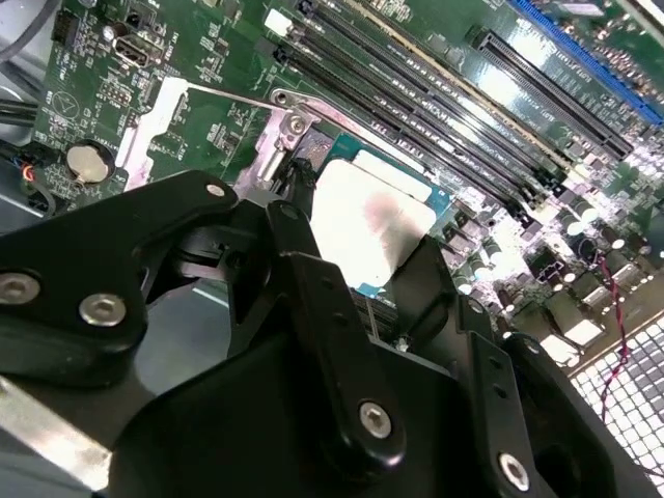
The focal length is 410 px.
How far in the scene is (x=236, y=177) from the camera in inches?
8.29

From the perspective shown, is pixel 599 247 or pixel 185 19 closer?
pixel 185 19

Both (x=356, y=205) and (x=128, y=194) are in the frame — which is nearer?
(x=128, y=194)

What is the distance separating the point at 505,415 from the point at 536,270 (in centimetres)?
17.0

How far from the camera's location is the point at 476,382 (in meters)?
0.086

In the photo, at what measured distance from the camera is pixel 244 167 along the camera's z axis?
0.207 metres

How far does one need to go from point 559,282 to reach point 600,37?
134 mm

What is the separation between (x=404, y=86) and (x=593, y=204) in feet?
0.393

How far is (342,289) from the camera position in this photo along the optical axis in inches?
3.49

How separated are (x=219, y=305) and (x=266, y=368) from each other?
181 millimetres

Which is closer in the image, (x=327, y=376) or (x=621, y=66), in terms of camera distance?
(x=327, y=376)

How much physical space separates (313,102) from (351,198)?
6.7 centimetres

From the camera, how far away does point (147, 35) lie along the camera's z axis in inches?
6.93

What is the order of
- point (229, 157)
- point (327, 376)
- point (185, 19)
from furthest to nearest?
point (229, 157) → point (185, 19) → point (327, 376)

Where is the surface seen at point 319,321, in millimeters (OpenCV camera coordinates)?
(-2, 14, 77)

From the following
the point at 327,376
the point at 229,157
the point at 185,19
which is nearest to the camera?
the point at 327,376

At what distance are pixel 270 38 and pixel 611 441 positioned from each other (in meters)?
0.169

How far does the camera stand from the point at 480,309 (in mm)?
123

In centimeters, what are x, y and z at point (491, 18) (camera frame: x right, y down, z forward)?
(6.6, -9.4, 16.8)

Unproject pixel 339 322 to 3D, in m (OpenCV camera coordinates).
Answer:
(0.002, 0.015, 0.079)

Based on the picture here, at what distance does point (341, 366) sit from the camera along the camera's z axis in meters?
0.069

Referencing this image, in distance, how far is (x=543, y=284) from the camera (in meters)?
0.240

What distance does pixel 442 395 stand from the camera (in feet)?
0.283
